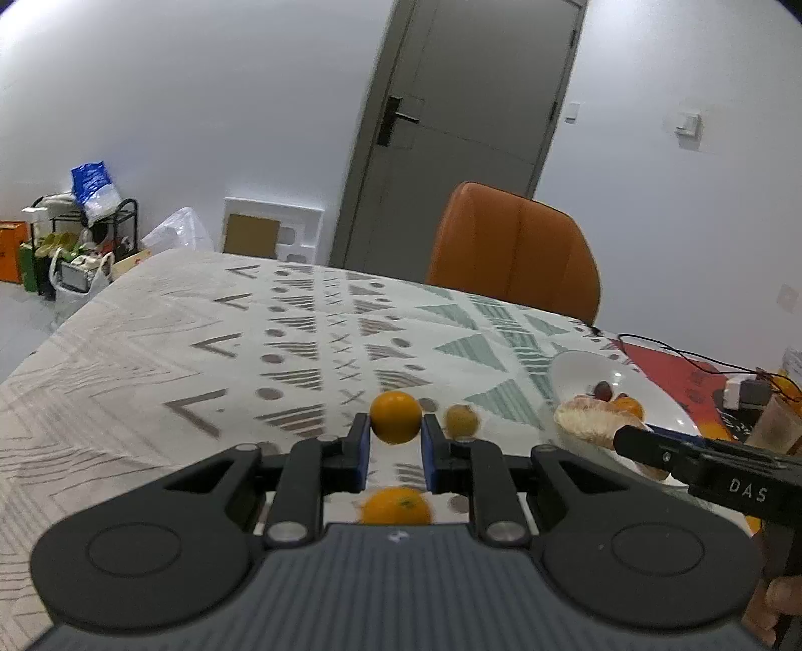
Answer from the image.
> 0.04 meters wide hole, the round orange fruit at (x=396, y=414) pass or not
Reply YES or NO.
YES
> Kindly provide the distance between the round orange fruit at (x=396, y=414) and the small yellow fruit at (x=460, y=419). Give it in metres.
Approximately 0.137 meters.
